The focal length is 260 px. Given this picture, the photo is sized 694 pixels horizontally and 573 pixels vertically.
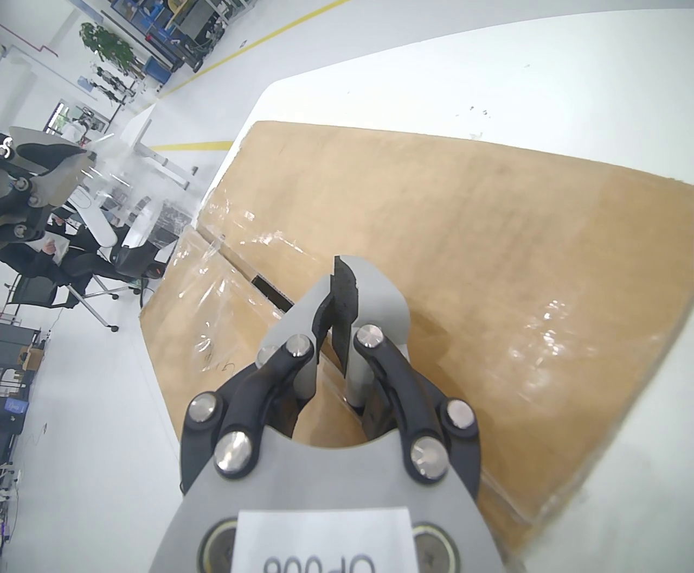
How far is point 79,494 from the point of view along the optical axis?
176.9 centimetres

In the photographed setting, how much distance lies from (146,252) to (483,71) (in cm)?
234.3

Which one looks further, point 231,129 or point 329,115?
point 231,129

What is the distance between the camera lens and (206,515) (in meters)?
0.048

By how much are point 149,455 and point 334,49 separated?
2.906 m

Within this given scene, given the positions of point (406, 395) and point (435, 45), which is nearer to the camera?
point (406, 395)

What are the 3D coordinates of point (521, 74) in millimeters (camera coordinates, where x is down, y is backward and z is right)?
(-245, -283, 224)

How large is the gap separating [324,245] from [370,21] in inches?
89.10

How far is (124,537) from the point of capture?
4.447ft

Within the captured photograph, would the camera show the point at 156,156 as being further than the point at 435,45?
Yes

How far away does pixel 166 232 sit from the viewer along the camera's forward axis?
203.7cm

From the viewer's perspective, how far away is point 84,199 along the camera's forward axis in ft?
5.816

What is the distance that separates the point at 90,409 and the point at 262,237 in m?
2.952

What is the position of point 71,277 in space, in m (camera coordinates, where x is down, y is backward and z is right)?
(-0.018, -1.906, -2.032)

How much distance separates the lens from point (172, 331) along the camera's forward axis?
22.1 centimetres

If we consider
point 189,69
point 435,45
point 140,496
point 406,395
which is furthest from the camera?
point 189,69

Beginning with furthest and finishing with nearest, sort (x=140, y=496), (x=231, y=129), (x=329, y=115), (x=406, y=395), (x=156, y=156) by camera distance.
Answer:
(x=231, y=129) > (x=156, y=156) > (x=140, y=496) > (x=329, y=115) > (x=406, y=395)

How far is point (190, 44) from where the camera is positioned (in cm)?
413.2

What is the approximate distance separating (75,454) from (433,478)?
3262 millimetres

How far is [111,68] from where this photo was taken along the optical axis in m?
4.533

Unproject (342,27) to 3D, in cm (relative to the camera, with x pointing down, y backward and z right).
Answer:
(-186.9, -181.4, 5.5)

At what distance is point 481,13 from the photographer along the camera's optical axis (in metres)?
1.106

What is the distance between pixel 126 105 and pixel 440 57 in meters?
7.143
